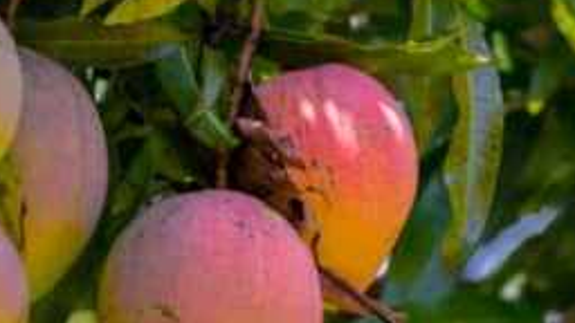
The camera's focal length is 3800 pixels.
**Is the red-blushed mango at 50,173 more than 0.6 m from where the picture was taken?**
yes

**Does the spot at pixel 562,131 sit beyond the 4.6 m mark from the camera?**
no

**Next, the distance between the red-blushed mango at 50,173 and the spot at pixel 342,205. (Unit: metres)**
about 0.12 m

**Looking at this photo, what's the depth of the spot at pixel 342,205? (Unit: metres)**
about 1.46 m

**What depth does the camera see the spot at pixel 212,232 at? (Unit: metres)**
about 1.40 m

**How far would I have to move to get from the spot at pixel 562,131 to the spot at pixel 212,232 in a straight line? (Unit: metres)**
about 0.61 m

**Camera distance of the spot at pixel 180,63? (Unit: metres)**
about 1.53 m

